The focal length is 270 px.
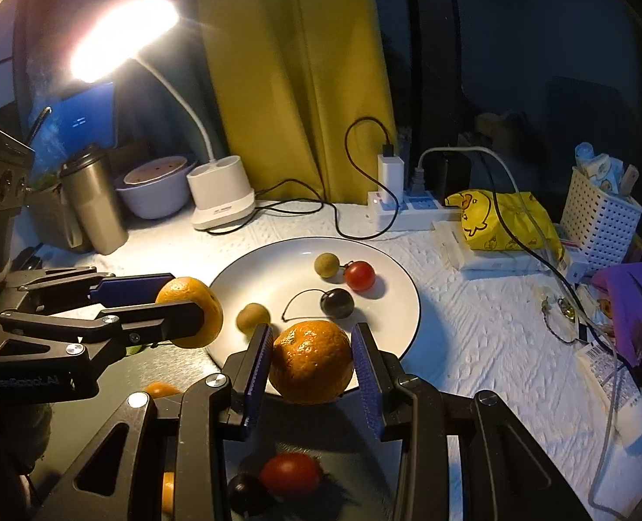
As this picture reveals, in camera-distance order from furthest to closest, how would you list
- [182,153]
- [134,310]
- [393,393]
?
[182,153]
[134,310]
[393,393]

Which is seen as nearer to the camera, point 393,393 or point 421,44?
point 393,393

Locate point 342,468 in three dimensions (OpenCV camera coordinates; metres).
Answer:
(0.014, 0.127, 0.127)

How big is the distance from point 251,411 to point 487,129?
47.2 centimetres

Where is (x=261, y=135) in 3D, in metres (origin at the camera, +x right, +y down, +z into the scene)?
(-0.086, -0.185, 0.361)

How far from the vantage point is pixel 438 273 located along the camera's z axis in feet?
0.866

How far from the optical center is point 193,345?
128mm

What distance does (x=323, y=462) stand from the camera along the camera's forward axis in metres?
0.132

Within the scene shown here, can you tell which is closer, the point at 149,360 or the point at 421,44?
the point at 149,360

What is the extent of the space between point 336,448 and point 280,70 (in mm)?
382

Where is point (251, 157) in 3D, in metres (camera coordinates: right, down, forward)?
(-0.109, -0.164, 0.394)

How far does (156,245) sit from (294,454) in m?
0.346

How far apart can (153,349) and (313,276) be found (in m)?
0.172

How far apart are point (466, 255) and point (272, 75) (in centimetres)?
31.5

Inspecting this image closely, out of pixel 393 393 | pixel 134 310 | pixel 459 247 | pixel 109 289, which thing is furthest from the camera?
pixel 459 247

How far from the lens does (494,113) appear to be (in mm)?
319

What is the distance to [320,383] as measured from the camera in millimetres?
109

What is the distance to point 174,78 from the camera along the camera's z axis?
27.7cm

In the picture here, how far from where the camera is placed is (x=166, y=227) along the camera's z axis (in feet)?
1.256

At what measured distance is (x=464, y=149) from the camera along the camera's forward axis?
0.245 metres

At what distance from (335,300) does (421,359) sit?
0.273 feet

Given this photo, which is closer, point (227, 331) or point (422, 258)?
point (227, 331)

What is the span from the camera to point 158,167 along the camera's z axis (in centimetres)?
42.8
